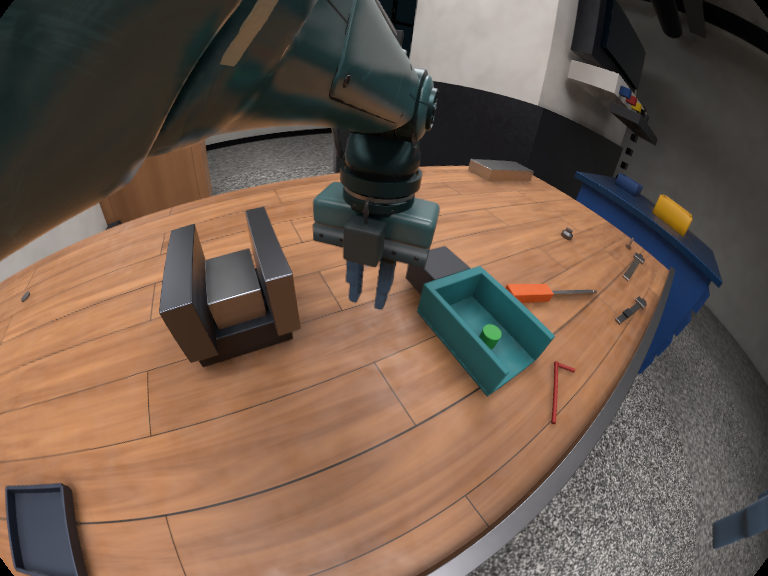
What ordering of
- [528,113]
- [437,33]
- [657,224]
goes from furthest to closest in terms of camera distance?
[437,33] > [528,113] > [657,224]

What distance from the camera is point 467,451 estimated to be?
0.328 meters

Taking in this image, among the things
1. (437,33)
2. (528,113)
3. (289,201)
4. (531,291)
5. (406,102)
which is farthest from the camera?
(437,33)

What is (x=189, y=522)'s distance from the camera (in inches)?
7.90

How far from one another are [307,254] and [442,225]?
39.1 cm

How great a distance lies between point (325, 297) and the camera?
1.707ft

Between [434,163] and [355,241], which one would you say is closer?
[355,241]

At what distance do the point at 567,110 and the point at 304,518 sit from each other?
278.6cm

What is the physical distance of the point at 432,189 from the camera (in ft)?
3.243

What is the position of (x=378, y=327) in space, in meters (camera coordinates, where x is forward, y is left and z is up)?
(0.481, 0.009, -0.068)

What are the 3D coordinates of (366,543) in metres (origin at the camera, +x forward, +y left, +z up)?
(0.230, 0.020, -0.292)

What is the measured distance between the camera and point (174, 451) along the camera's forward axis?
0.868 ft

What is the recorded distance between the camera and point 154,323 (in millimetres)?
413

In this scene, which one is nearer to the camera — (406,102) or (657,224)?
(406,102)

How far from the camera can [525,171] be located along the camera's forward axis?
1254 mm

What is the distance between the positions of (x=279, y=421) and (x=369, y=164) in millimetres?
332

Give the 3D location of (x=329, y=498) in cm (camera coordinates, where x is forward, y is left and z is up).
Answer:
(26.8, 6.5, -25.1)

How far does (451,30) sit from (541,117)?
51.00 inches

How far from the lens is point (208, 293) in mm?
342

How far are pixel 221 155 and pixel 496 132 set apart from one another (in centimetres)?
435.0

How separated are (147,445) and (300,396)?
0.254 metres

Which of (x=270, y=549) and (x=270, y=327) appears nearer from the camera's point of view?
(x=270, y=549)

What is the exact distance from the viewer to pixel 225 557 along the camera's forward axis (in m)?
0.182
